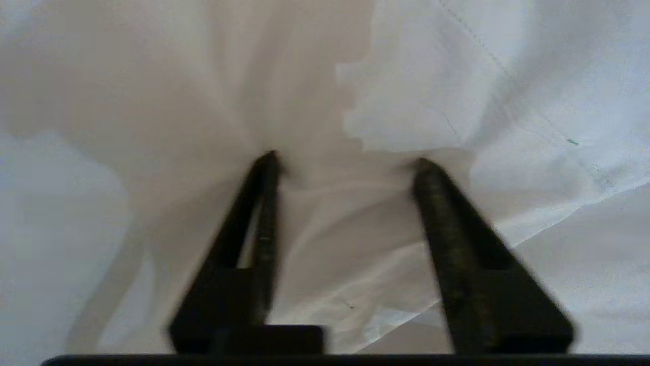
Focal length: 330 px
point <373, 298> camera distance = 0.149 m.
point <346, 248> depth from viewpoint = 0.135 m.
point <338, 242> camera distance = 0.135 m.
Euclidean point <338, 242>–point <346, 248> = 0.004 m.
